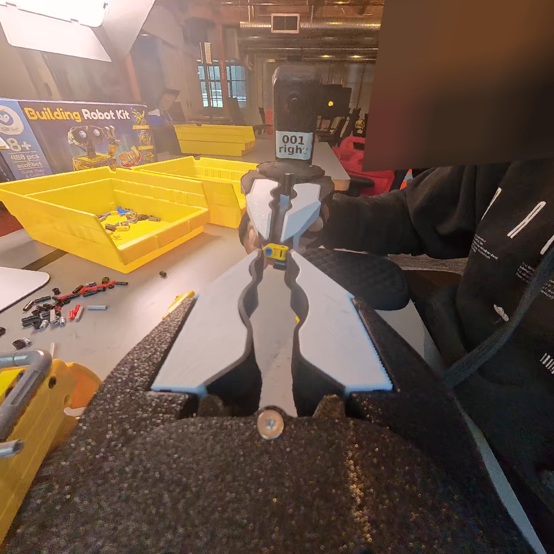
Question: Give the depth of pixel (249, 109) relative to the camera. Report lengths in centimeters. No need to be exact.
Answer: 481 cm or so.

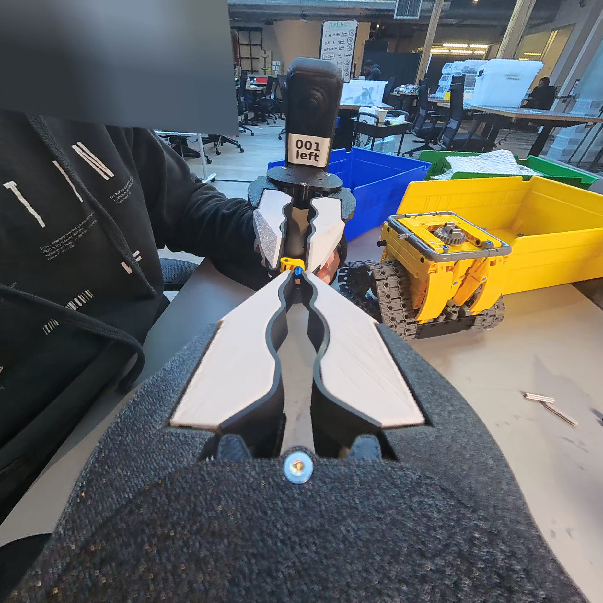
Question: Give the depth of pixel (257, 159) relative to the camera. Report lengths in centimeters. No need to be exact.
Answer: 381 cm or so.

